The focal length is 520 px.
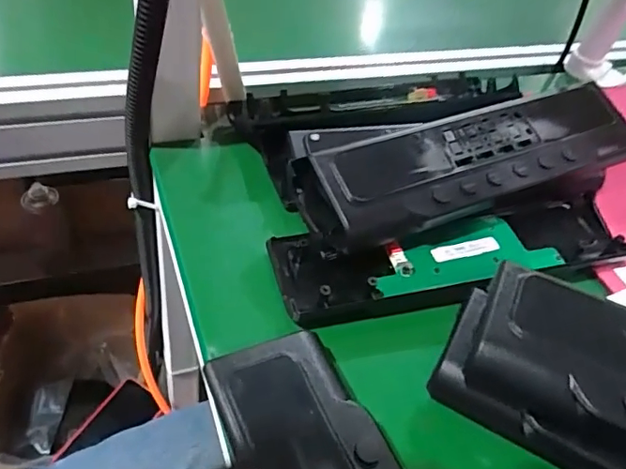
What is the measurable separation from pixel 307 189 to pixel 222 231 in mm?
65

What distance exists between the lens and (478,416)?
288mm

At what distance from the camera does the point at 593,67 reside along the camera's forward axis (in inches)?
22.16

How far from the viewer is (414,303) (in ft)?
1.081

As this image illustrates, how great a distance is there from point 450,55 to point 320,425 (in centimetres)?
44.9

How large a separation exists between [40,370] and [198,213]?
68.3 centimetres

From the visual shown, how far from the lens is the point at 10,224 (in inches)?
39.29

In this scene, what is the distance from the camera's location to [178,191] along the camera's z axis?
0.370 metres

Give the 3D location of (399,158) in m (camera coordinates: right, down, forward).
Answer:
(0.055, -0.049, 0.344)

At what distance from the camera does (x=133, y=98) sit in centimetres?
43.8

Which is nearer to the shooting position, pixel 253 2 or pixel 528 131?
pixel 528 131

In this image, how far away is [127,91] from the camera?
1.465ft

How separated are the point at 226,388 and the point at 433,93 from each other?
1.048 ft

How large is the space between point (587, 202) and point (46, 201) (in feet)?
2.868

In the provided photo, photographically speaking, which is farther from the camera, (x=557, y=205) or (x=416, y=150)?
(x=557, y=205)

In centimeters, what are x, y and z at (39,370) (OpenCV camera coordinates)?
(-46.8, 23.3, 86.7)

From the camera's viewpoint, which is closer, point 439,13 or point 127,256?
point 127,256

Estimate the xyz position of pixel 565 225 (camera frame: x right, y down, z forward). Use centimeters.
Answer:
(18.4, -0.7, 40.0)

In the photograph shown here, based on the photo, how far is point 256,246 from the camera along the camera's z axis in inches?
13.97

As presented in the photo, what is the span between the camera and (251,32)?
1400 millimetres

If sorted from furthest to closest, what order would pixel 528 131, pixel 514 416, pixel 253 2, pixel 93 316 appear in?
pixel 253 2
pixel 93 316
pixel 528 131
pixel 514 416

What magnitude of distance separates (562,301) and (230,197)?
0.224m

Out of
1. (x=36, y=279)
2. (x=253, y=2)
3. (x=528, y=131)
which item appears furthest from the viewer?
(x=253, y=2)
